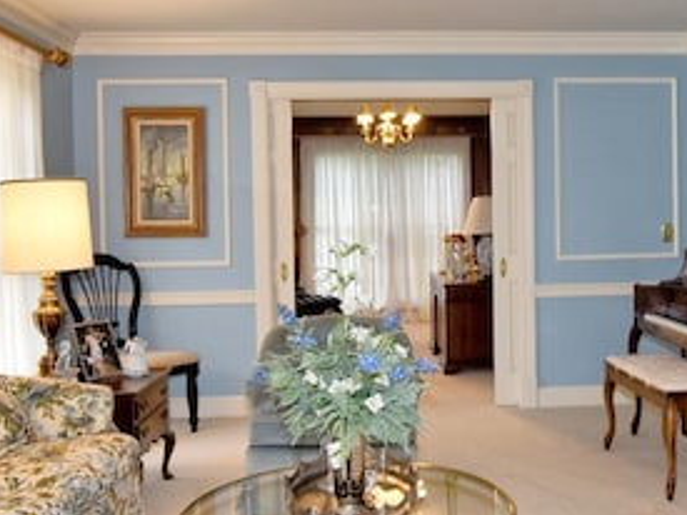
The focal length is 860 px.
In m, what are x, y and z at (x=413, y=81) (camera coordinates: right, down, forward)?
(0.46, -1.14, 5.54)

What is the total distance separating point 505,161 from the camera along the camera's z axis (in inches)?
223

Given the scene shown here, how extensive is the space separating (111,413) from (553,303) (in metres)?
3.09

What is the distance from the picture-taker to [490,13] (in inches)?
194

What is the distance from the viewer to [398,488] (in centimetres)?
266

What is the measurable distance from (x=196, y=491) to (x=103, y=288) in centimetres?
182

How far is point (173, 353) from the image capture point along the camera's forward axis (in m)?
5.24

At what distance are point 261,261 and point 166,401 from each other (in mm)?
1416

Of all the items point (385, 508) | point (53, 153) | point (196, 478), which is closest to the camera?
point (385, 508)

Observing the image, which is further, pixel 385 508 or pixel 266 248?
pixel 266 248

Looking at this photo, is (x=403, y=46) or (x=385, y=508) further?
(x=403, y=46)

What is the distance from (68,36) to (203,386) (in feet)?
7.66

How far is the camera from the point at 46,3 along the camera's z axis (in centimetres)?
478

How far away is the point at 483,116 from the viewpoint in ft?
31.0

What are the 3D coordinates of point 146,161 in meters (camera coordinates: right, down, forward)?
(-1.24, -0.62, 5.66)

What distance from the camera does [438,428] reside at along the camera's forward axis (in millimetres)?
5258

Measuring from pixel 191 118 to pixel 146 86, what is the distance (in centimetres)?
35

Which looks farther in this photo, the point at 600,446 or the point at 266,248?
the point at 266,248

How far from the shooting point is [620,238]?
18.4 ft

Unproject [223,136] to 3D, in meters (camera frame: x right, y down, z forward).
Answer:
(-0.75, -0.78, 5.63)

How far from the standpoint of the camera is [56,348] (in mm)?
4274

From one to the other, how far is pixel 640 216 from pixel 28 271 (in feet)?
12.3

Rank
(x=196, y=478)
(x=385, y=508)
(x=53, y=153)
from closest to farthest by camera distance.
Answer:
(x=385, y=508) < (x=196, y=478) < (x=53, y=153)
